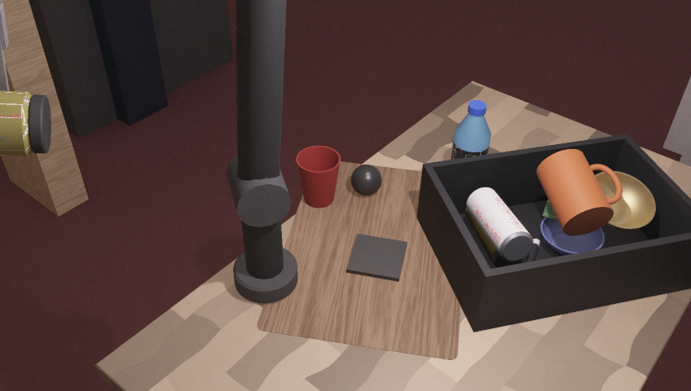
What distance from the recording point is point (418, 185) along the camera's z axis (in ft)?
4.142

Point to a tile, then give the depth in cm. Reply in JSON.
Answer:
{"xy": [377, 257], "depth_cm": 110.6}

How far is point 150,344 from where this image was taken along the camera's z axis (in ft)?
3.205

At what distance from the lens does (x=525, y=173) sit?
117.4 cm

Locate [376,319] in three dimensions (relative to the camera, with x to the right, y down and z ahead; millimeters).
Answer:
(46, 187, 1017)

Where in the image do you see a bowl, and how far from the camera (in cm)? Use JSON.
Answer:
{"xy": [631, 203], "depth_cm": 111.7}

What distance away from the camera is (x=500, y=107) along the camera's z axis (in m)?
1.471

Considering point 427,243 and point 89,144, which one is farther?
point 89,144

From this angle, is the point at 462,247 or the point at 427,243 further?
the point at 427,243

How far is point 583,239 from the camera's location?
1144 millimetres

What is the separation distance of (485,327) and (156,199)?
1.441 m

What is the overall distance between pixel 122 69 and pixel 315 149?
1.404m

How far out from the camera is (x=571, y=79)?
9.181ft

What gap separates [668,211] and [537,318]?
0.960ft

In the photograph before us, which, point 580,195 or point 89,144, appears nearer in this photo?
point 580,195

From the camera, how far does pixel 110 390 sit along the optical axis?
64.42 inches

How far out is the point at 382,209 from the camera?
3.964 ft

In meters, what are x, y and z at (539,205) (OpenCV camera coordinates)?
(0.349, 0.018, 1.219)

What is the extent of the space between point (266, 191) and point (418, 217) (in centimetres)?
36.6
